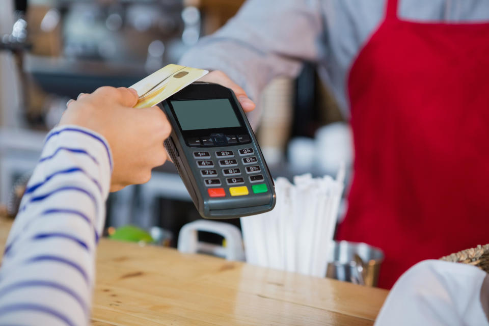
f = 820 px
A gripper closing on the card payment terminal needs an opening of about 89mm.
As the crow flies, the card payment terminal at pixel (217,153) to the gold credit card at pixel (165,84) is 91mm.
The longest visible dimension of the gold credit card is 85mm.
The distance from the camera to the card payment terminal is 866mm.
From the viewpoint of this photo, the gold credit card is 859mm away.
